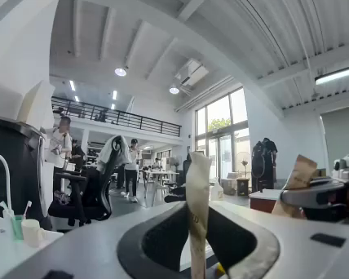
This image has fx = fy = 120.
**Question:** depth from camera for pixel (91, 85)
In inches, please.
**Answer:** About 227.1 in.

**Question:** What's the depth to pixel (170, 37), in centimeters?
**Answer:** About 435.9 cm.

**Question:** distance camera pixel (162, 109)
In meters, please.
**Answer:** About 7.369 m.

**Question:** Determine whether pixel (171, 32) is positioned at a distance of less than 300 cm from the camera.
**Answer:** Yes.

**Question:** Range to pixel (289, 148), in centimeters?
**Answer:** About 266.7 cm.

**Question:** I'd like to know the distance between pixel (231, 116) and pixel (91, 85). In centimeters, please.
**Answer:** About 729.3 cm.

